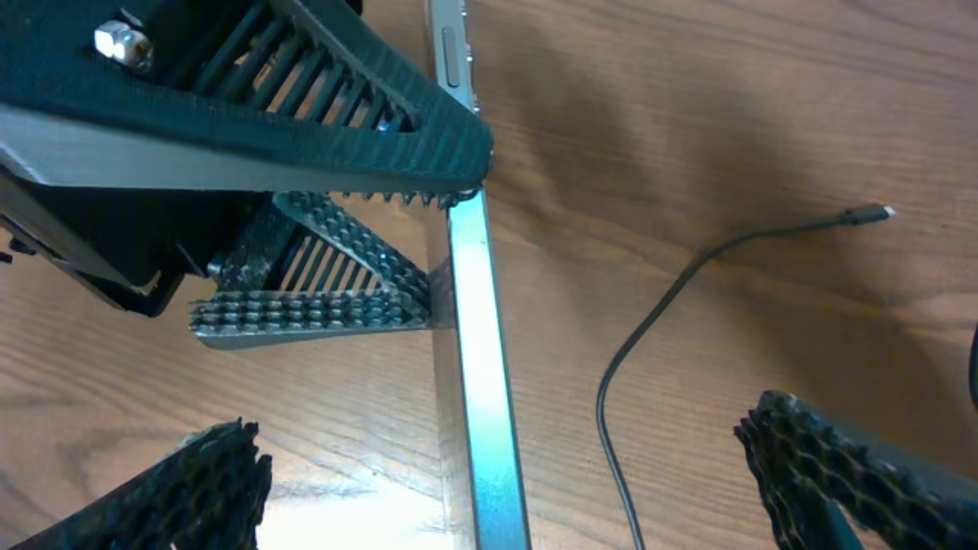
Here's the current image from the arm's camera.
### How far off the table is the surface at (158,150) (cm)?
26.9 cm.

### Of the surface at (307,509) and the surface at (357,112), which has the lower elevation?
The surface at (307,509).

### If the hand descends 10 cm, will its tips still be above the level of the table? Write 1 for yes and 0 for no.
1.

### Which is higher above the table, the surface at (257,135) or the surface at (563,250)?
The surface at (257,135).

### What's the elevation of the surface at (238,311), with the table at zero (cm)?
18.0 cm.

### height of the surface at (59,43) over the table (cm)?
27.9 cm.

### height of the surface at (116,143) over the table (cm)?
27.1 cm.

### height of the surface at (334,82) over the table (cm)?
25.6 cm.

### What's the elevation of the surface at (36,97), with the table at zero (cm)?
28.0 cm.

